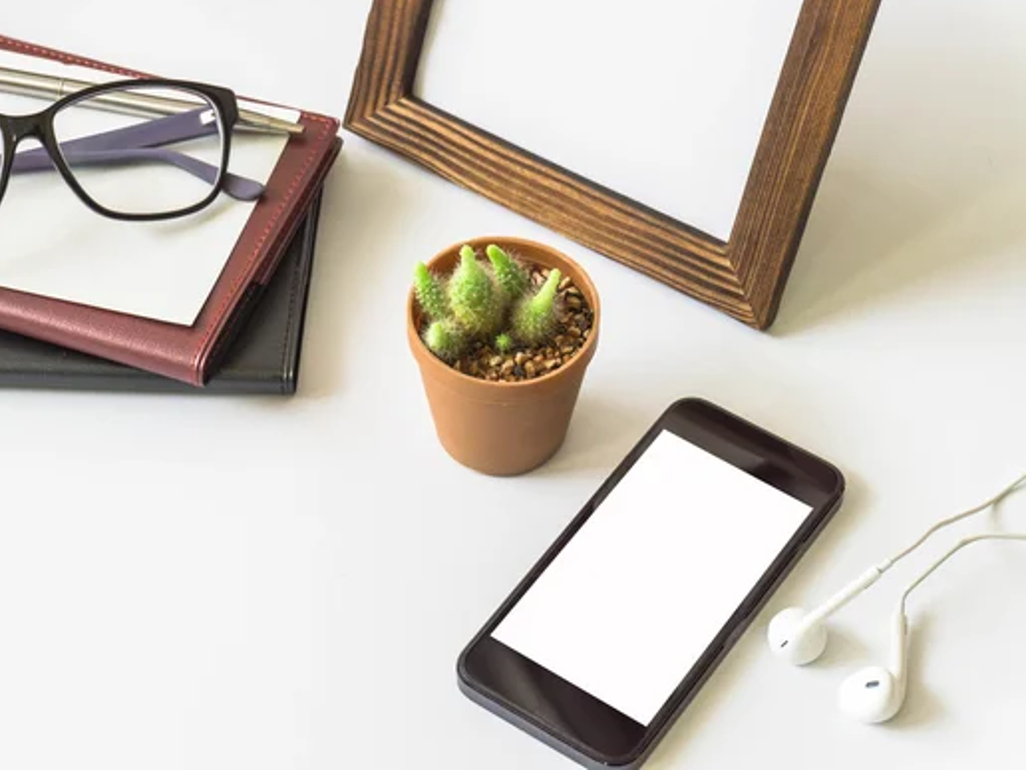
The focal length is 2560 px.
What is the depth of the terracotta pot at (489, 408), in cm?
78.2
